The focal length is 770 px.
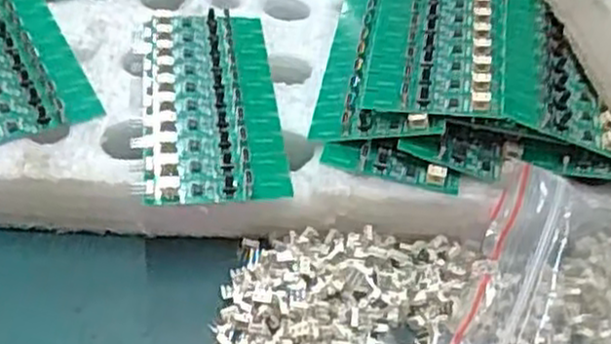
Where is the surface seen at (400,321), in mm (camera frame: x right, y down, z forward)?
(39, 61, 312)

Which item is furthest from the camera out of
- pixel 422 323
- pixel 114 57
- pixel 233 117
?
pixel 114 57

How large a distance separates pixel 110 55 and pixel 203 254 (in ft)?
0.397

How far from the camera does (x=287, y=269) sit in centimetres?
32.2

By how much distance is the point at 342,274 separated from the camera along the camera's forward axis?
0.318 meters

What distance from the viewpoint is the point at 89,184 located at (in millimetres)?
324

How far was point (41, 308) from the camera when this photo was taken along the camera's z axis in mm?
318

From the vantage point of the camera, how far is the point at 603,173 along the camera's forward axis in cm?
34.0

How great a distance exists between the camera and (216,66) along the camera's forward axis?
1.255 ft

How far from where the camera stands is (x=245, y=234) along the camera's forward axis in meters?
0.344

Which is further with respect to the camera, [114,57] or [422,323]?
[114,57]

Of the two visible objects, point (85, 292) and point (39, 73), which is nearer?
point (85, 292)

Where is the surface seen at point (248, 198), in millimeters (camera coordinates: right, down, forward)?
(-24, 11, 324)

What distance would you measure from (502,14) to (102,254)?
22.9 cm

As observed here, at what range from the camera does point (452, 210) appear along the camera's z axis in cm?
33.7

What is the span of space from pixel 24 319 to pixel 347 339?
5.24 inches

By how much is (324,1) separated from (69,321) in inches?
9.24

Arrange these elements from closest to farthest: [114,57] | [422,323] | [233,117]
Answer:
[422,323], [233,117], [114,57]

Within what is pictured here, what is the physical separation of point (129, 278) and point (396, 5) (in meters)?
0.200

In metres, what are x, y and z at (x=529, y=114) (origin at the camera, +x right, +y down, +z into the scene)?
(0.100, -0.025, 0.341)

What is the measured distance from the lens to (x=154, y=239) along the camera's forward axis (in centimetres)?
34.6

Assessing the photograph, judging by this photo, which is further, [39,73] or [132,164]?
[39,73]

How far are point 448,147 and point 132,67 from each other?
0.524 ft
